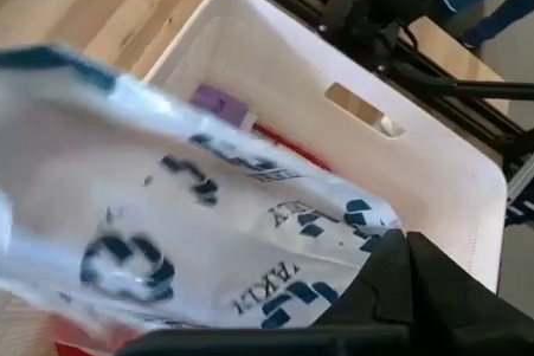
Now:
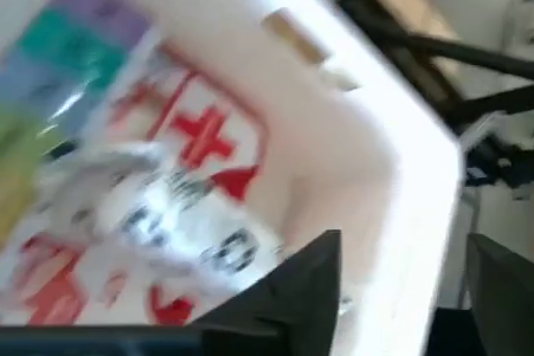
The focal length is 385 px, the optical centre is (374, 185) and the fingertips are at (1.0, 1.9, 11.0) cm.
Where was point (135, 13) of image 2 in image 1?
[240, 102]
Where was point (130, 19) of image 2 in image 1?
[236, 107]
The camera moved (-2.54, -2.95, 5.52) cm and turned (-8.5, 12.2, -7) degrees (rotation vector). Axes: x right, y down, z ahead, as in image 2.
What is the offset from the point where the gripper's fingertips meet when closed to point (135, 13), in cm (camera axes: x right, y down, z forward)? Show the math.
Match in image 1: (240, 102)
Lens distortion: small
Without the rotation = (240, 102) rotated by (8.5, -12.2, 7) degrees = (146, 3)
Shift in x = 146 - 135 = 11 px
Pixels from centre = 146 - 374 = -228 px
Depth = (focal length * move right - pixels from centre * move ahead) / shift = (385 * (-2.54) - (-228) * 5.52) / 11 = (-977.9 - (-1258.56)) / 11 = 280.66 / 11 = 25.5 cm
Right of the camera: about -16.0 cm
Down from the camera: about -11.6 cm
Offset = (right, down, depth) - fingertips = (-16.0, -11.6, 25.5) - (1.0, 1.9, 11.0) = (-17.0, -13.5, 14.5) cm
Between the fingers? no
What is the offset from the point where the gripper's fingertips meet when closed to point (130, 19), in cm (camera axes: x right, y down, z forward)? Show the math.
Match in image 1: (236, 107)
Lens distortion: small, but there's too little parallax to triangulate reliably
Depth by eye: about 25.4 cm
Right of the camera: about -16.3 cm
Down from the camera: about -11.1 cm
Offset = (right, down, depth) - fingertips = (-16.3, -11.1, 25.4) - (1.0, 1.9, 11.0) = (-17.3, -13.0, 14.4) cm
Between the fingers? no
